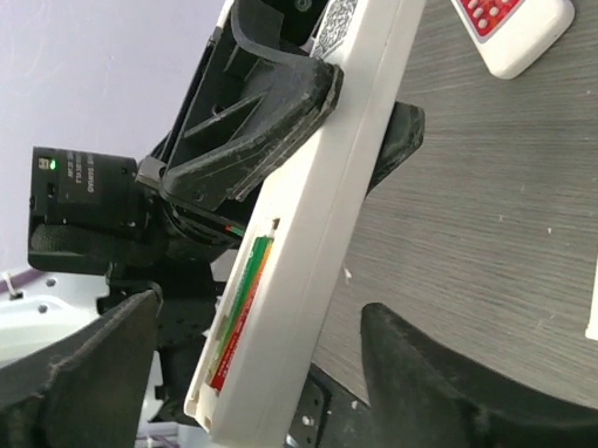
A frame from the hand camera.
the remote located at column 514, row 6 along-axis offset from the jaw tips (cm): 22.8
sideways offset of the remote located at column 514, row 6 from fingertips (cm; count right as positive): +15.2
